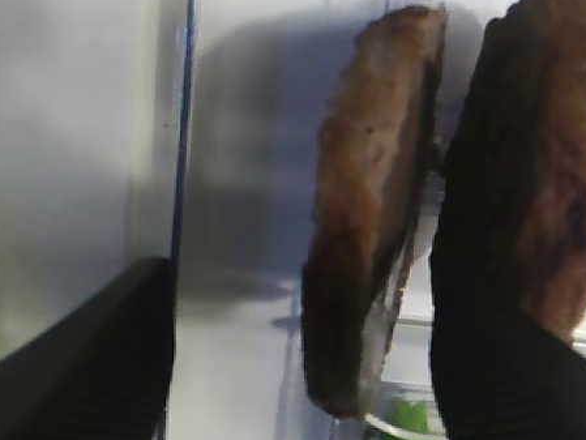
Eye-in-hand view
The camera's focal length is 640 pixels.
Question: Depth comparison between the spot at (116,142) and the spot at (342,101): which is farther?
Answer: the spot at (116,142)

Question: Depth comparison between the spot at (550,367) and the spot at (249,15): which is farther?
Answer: the spot at (249,15)

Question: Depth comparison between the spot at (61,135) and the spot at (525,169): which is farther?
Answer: the spot at (61,135)

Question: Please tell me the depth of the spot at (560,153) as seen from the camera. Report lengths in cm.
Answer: 10.4 cm

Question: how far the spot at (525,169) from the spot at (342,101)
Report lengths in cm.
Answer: 3.5 cm

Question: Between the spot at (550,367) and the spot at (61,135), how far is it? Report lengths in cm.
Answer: 16.1 cm

